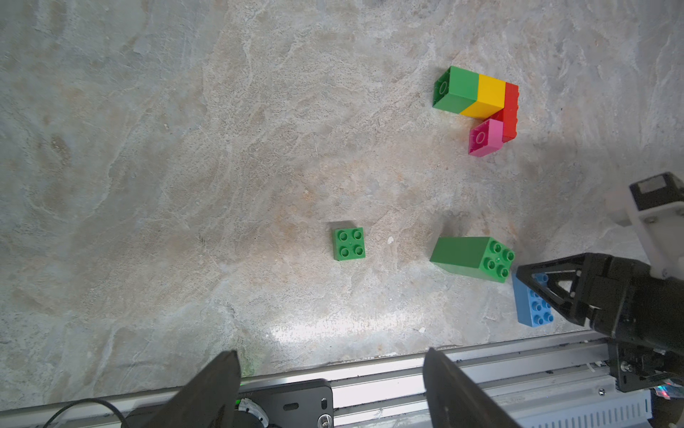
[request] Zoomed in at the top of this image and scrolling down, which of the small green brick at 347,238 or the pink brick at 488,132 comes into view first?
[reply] The pink brick.
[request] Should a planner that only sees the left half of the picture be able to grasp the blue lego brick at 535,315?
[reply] No.
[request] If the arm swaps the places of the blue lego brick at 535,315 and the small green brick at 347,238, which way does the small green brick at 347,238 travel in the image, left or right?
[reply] Right.
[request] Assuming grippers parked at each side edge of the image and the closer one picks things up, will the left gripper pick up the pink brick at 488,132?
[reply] No.
